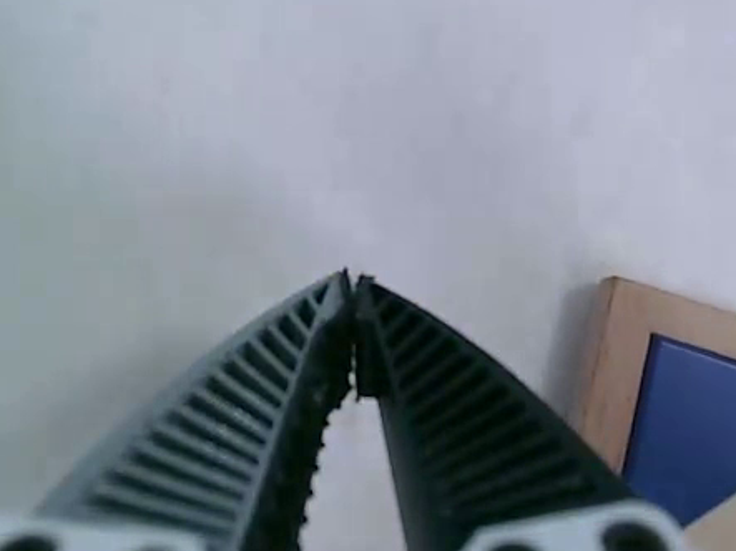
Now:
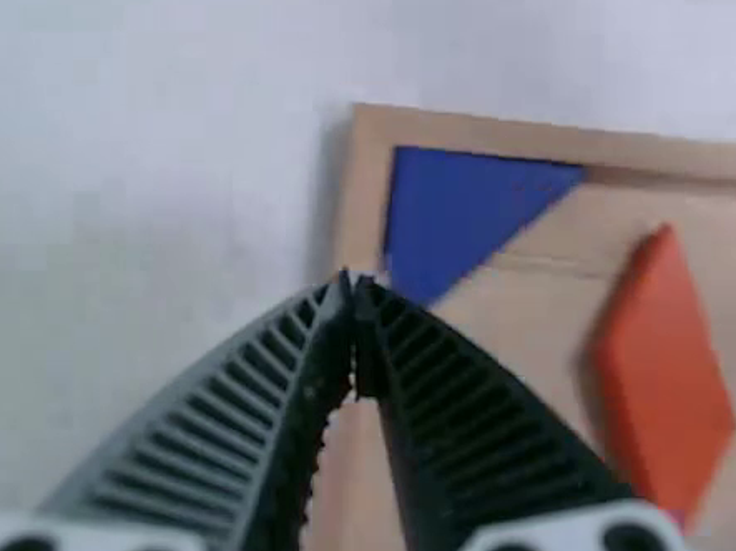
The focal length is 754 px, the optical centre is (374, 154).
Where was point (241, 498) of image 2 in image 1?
on the gripper
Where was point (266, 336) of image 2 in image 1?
on the gripper
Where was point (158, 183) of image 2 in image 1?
hidden
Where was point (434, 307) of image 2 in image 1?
hidden
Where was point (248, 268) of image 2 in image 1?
hidden
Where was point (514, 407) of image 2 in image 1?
on the gripper
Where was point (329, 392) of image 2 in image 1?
on the gripper
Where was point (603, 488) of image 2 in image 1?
on the gripper
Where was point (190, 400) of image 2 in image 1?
on the gripper
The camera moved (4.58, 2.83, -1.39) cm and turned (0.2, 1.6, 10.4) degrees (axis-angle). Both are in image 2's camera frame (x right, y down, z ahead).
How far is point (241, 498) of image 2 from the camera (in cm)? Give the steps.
Same point in image 1: it moves with the camera, so can't triangulate
Depth by eye ≈ 8.1 cm
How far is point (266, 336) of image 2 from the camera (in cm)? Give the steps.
Same point in image 1: it moves with the camera, so can't triangulate
Depth by eye ≈ 10.7 cm
